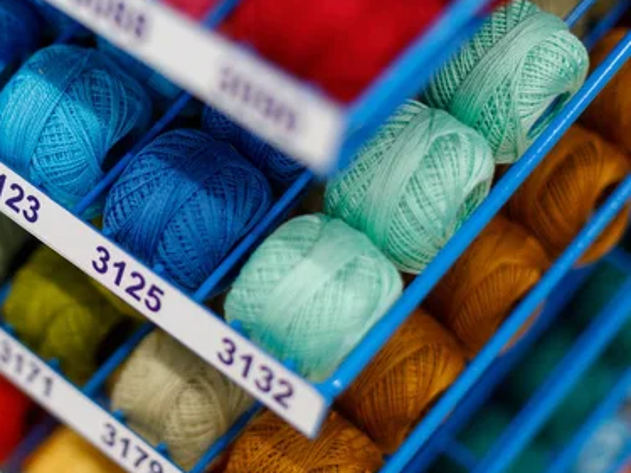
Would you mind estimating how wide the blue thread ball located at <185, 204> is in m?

0.048 m.

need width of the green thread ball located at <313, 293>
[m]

0.045 m.

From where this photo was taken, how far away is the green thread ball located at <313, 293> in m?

0.418 m.

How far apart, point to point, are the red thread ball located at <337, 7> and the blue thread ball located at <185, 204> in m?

0.085 m.

